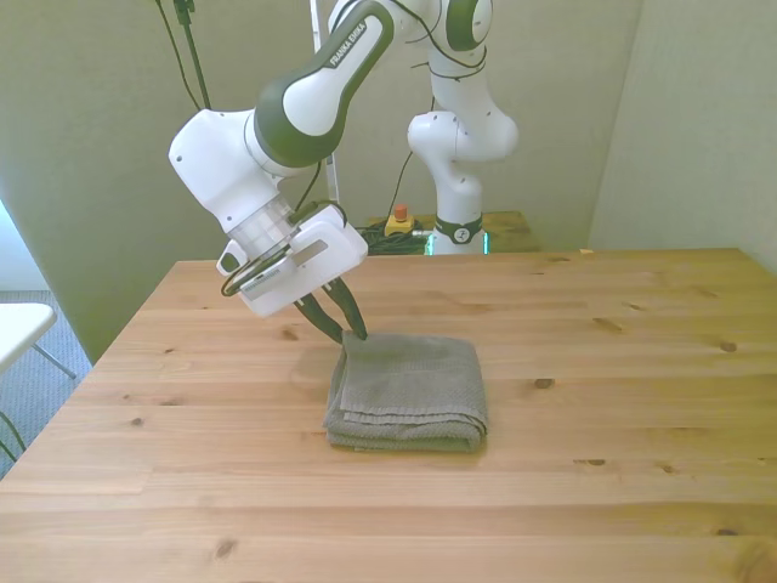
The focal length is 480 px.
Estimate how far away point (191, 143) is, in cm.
54.9
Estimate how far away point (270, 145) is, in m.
0.53
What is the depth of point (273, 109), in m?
0.52
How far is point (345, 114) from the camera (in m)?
0.56
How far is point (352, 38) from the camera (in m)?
0.57
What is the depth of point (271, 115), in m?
0.52
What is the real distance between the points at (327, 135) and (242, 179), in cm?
11.8
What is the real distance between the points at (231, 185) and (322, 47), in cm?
19.0
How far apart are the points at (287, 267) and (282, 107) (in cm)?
20.6
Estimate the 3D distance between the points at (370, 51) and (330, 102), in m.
0.10
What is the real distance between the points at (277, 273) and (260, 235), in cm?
7.3
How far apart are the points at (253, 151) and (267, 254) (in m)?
0.13
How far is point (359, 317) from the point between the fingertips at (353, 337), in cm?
3.6
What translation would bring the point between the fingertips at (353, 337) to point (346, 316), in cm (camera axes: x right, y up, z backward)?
-0.8, 3.1, 3.2
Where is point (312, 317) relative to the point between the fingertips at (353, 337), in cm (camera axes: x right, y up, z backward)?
-5.7, 2.9, 1.5
